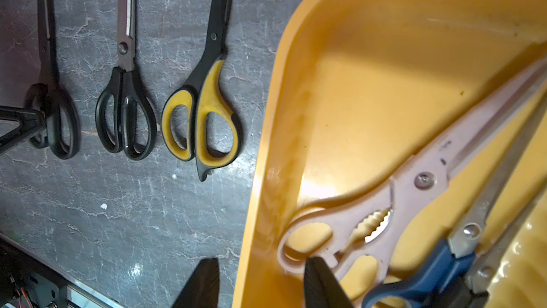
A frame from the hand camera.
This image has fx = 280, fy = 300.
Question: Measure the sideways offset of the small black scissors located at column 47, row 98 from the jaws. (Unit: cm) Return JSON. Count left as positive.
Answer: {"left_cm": 20.8}

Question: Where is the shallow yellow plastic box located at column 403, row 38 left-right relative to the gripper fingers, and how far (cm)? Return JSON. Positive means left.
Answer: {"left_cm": -8.4}

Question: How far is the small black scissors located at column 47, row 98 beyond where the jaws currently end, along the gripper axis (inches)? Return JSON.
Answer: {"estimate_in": 7.3}

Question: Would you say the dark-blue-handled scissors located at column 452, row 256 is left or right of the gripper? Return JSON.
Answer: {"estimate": "right"}

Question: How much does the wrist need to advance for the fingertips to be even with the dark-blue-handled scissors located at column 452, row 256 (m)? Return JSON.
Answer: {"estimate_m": 0.057}

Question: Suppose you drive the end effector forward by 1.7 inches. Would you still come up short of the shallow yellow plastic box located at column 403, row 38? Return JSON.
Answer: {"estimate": true}

